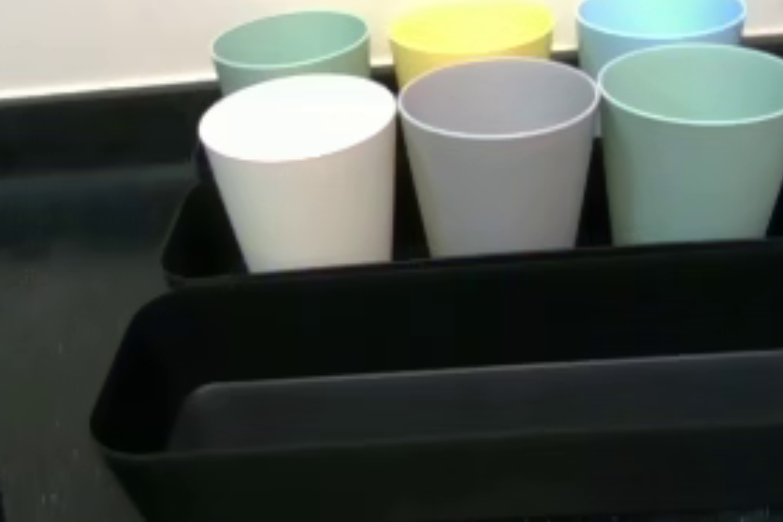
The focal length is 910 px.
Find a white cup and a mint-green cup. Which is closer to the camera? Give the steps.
White cup: pixel (318, 211), depth ≈ 33.3 cm
Mint-green cup: pixel (705, 102), depth ≈ 37.0 cm
Compare the depths: 33.3 < 37.0
Answer: white cup
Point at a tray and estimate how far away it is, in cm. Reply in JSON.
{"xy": [736, 374], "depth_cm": 33.4}
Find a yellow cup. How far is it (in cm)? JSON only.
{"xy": [481, 29], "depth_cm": 46.4}
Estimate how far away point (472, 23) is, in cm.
46.5
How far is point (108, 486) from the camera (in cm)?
32.0
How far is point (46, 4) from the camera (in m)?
0.49
